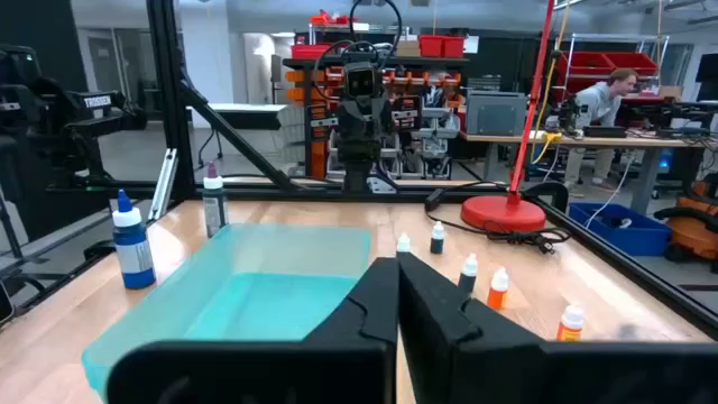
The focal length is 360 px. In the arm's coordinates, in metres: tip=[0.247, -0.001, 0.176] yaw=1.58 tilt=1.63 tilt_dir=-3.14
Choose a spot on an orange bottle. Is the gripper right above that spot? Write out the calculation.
Orange bottle: pixel (499, 281)
Spot straight below the gripper: below the image
Gap right in the image ≈ 0.147 m
Gap up in the image ≈ 0.262 m
Image right, in the arm's axes = (cos(yaw), sin(yaw)) = (cos(1.58), sin(1.58)) = (-0.009, 1.000)
Image up, in the arm's axes = (-sin(yaw), cos(yaw)) = (-1.000, -0.009)
Move = gap right × image right + gap up × image up = 0.147 × (-0.009, 1.000) + 0.262 × (-1.000, -0.009) = (-0.263, 0.145) m
New position = tip + move = (0.247, -0.001) + (-0.263, 0.145) = (-0.016, 0.144) m
Length of the move = √((-0.263)² + 0.145²) = 0.300 m
Lined up (within 0.02 m)? 0.300 ≥ 0.02, so no
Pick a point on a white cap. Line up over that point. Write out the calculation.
White cap: pixel (469, 271)
Spot straight below the gripper: below the image
Gap right in the image ≈ 0.123 m
Gap up in the image ≈ 0.292 m
Image right, in the arm's axes = (cos(yaw), sin(yaw)) = (cos(1.58), sin(1.58)) = (-0.009, 1.000)
Image up, in the arm's axes = (-sin(yaw), cos(yaw)) = (-1.000, -0.009)
Move = gap right × image right + gap up × image up = 0.123 × (-0.009, 1.000) + 0.292 × (-1.000, -0.009) = (-0.293, 0.120) m
New position = tip + move = (0.247, -0.001) + (-0.293, 0.120) = (-0.046, 0.119) m
Length of the move = √((-0.293)² + 0.120²) = 0.317 m
Lined up before the move (within 0.02 m)? 0.317 ≥ 0.02, so no
